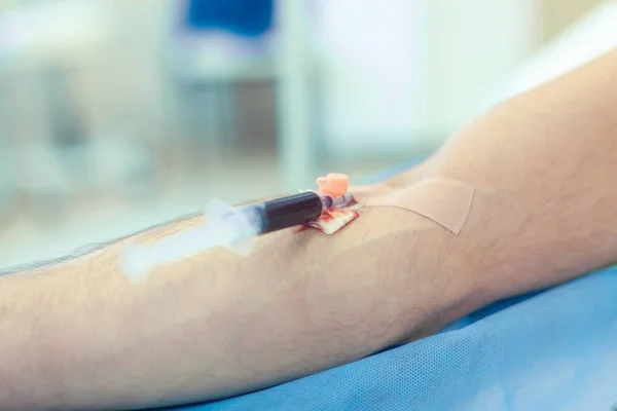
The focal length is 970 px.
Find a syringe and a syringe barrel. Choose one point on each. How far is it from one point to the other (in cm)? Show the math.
Syringe: pixel (231, 228), depth ≈ 47.1 cm
Syringe barrel: pixel (289, 212), depth ≈ 49.4 cm
Difference across the image ≈ 2.9 cm
Depth difference = 49.4 - 47.1 = 2.3 cm
Total distance = sqrt(difference across the image^2 + depth difference^2) = sqrt(2.9^2 + 2.3^2) = 3.7 cm
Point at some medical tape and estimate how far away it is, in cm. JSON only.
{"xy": [430, 200], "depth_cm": 58.0}
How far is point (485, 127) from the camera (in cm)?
62.4
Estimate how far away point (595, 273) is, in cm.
61.3
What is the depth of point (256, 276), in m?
0.529
